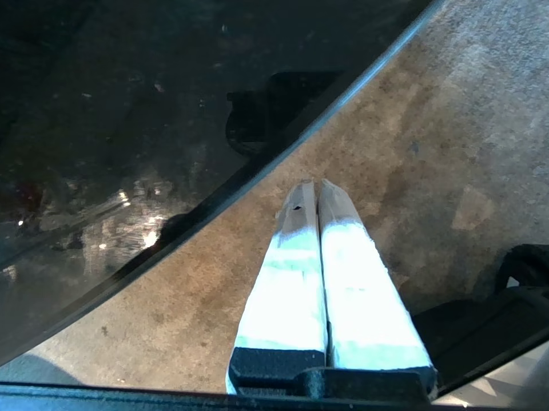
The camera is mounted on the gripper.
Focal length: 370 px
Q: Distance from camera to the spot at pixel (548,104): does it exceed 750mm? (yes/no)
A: No
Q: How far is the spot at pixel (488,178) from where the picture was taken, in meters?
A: Around 0.512m.
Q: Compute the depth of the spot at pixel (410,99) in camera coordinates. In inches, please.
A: Roughly 19.5in from the viewpoint.
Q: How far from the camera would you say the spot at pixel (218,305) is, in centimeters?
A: Approximately 56.6cm.
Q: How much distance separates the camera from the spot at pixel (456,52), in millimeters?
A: Looks like 478mm.
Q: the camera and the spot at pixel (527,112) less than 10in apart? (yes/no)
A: No
